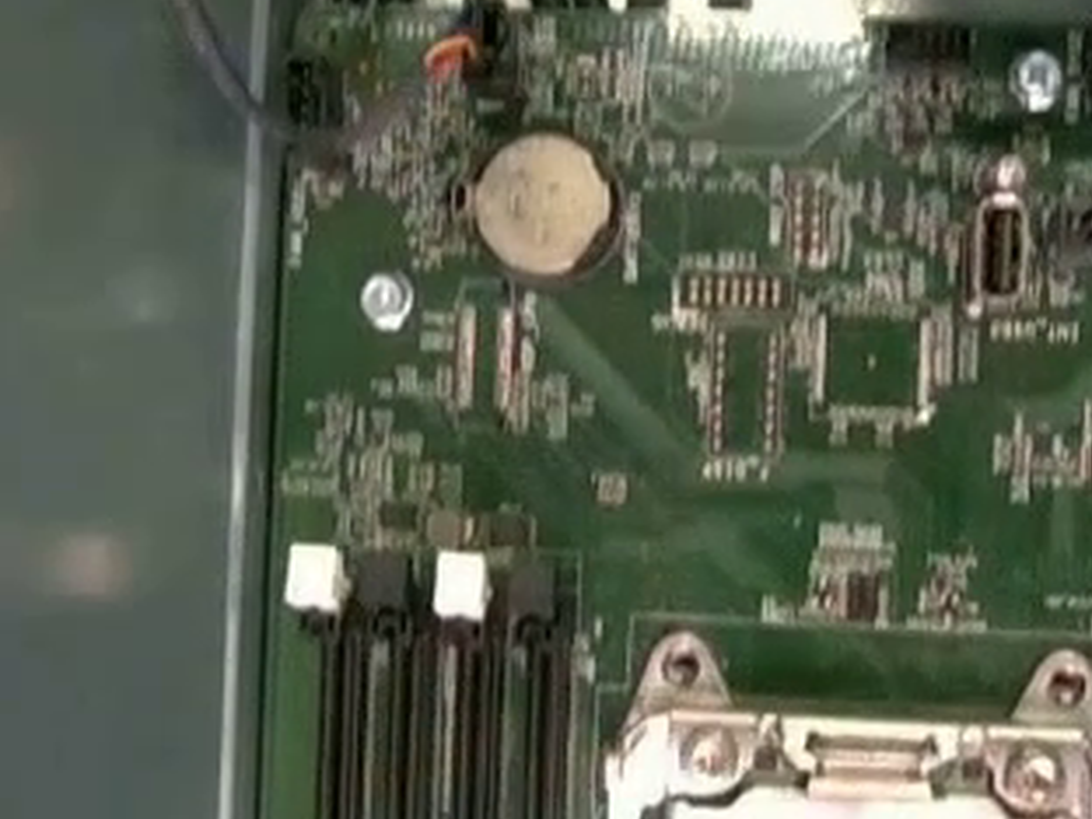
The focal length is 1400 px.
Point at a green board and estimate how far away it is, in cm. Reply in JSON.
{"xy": [855, 397], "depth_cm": 20.3}
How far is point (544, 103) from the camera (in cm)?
20.6
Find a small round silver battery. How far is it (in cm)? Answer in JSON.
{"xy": [547, 201], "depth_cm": 20.0}
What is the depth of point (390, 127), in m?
0.21
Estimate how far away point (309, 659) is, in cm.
20.5
